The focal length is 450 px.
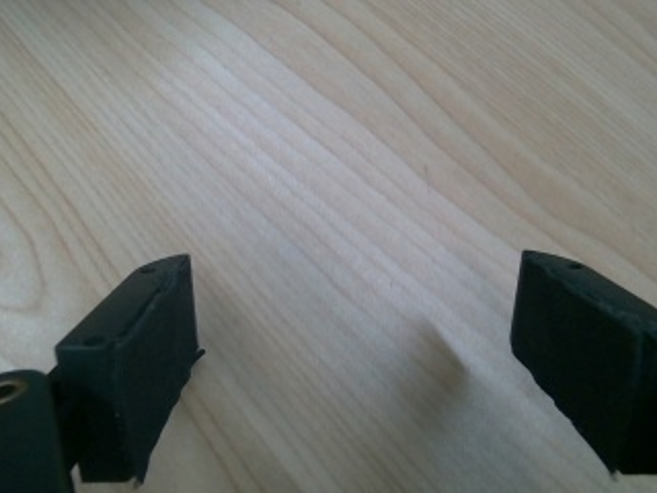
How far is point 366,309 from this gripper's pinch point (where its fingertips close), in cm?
1.1

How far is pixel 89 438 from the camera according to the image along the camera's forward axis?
0.061 meters

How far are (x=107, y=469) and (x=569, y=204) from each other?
14.3 centimetres

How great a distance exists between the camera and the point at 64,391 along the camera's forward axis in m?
0.060

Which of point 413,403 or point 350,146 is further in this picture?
point 350,146

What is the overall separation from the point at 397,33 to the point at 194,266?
0.110 meters

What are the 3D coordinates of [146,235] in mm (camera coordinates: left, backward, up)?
(46, -113, 3)

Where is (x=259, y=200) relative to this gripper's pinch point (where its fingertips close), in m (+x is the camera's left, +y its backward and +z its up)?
(0.025, -0.010, 0.019)

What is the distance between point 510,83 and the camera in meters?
0.160

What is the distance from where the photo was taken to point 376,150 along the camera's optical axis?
137 mm

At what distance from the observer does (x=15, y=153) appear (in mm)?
114

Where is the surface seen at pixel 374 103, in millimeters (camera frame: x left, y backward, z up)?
(-15, -144, 46)

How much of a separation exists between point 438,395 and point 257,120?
0.300 ft

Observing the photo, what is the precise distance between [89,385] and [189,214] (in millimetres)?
64

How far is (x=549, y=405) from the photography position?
0.382 ft

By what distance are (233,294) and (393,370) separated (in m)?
0.044

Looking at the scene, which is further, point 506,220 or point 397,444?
point 506,220

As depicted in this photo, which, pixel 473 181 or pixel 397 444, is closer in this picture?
pixel 397 444

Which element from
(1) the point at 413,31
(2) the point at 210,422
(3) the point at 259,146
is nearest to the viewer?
(2) the point at 210,422

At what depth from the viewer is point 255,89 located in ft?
0.449

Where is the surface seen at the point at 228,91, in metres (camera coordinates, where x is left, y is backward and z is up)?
(0.030, -0.135, 0.047)

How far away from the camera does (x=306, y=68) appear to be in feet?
0.473

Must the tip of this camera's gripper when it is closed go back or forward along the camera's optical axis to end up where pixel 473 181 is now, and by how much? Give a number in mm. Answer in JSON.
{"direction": "forward", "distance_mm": 27}

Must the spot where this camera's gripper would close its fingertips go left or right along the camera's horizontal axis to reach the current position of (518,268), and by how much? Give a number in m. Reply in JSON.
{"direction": "right", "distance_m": 0.049}

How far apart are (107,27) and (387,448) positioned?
0.473 ft

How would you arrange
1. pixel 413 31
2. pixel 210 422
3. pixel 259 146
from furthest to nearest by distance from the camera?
pixel 413 31
pixel 259 146
pixel 210 422

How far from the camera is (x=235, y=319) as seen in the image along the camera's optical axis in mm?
109
